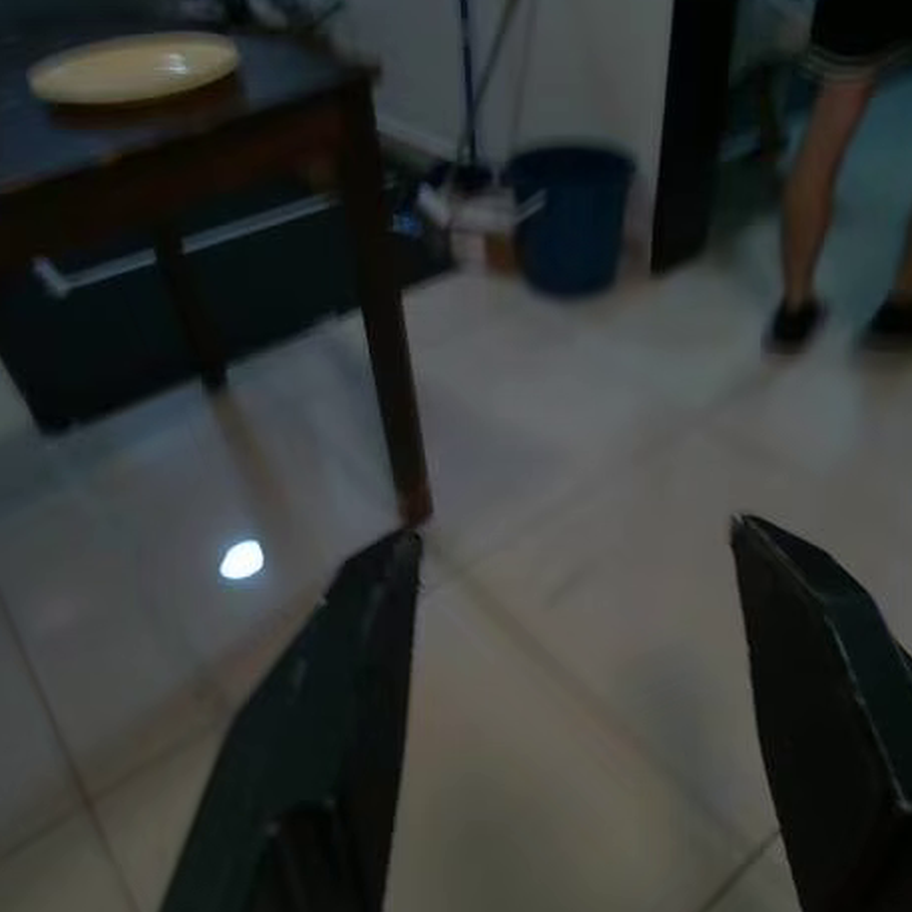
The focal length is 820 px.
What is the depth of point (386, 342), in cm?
99.9
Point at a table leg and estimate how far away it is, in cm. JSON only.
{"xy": [360, 170], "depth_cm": 85.9}
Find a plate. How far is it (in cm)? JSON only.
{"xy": [142, 68], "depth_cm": 84.1}
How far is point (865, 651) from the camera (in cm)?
7.8
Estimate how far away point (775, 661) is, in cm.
9.3
